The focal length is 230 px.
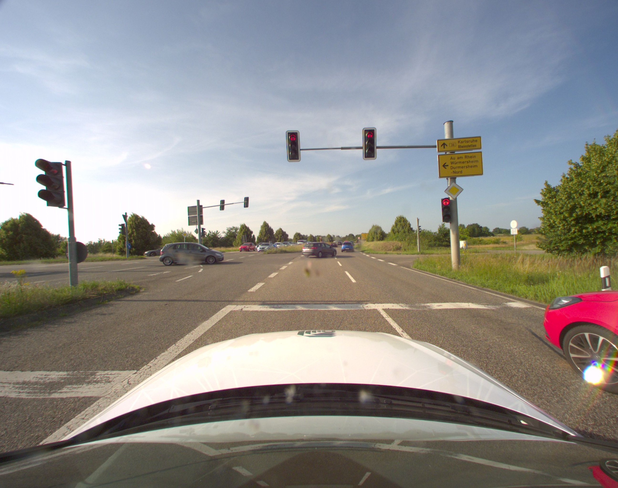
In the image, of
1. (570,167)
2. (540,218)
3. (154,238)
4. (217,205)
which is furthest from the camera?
(154,238)

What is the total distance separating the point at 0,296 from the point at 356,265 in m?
13.5

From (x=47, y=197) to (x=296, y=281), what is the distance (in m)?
7.31

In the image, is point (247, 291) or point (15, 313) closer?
point (15, 313)

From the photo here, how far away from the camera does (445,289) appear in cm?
728

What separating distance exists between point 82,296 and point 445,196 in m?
13.6

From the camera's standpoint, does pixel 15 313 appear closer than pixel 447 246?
Yes

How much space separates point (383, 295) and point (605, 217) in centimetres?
1596

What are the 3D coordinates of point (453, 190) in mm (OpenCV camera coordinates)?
(6604, -2433, 10875)

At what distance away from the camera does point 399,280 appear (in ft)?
29.5

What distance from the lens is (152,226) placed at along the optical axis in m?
43.1

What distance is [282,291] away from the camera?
728 cm

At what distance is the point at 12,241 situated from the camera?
3463cm

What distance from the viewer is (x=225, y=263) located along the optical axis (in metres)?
17.7

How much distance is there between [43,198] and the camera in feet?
19.0

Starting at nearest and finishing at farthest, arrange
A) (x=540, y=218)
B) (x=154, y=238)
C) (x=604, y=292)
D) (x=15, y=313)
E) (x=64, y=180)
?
(x=604, y=292)
(x=15, y=313)
(x=64, y=180)
(x=540, y=218)
(x=154, y=238)

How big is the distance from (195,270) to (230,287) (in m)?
6.57

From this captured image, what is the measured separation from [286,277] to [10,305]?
7.30 metres

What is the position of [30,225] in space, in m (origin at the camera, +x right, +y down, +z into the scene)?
(-44.60, -2.63, 36.45)

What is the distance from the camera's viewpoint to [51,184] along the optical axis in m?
5.92

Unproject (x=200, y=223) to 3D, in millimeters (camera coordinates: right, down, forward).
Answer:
(-15577, -2640, 31829)

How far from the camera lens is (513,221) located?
17436mm

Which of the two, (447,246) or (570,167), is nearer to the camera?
(570,167)
